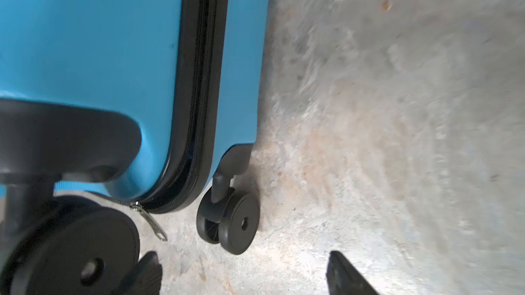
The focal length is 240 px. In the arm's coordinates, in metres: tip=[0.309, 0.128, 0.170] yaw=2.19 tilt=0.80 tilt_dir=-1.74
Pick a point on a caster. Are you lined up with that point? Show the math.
Caster: pixel (227, 220)
Going straight down, the gripper lands at: (336, 193)
Error right in the picture ~ -0.090 m
Error up in the picture ~ -0.026 m
Picture right, in the arm's axes = (cos(yaw), sin(yaw)) = (cos(2.19), sin(2.19)) = (-0.580, 0.814)
Picture up, in the arm's axes = (-sin(yaw), cos(yaw)) = (-0.814, -0.580)
Move = error right * picture right + error up * picture up = -0.090 * (-0.580, 0.814) + (-0.026) * (-0.814, -0.580) = (0.073, -0.058) m
Goal = tip + move = (0.309, 0.128) + (0.073, -0.058) = (0.382, 0.070) m
Length of the move = sqrt(0.073**2 + (-0.058)**2) = 0.093 m
Lined up (within 0.02 m)? 0.093 >= 0.02, so no
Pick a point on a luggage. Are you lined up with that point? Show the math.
Luggage: pixel (83, 63)
Going straight down, the gripper lands at: (336, 193)
Error right in the picture ~ -0.062 m
Error up in the picture ~ 0.079 m
Picture right, in the arm's axes = (cos(yaw), sin(yaw)) = (cos(2.19), sin(2.19)) = (-0.580, 0.814)
Picture up, in the arm's axes = (-sin(yaw), cos(yaw)) = (-0.814, -0.580)
Move = error right * picture right + error up * picture up = -0.062 * (-0.580, 0.814) + 0.079 * (-0.814, -0.580) = (-0.028, -0.096) m
Goal = tip + move = (0.309, 0.128) + (-0.028, -0.096) = (0.281, 0.032) m
Length of the move = sqrt((-0.028)**2 + (-0.096)**2) = 0.100 m
Lined up (within 0.02 m)? 0.100 >= 0.02, so no
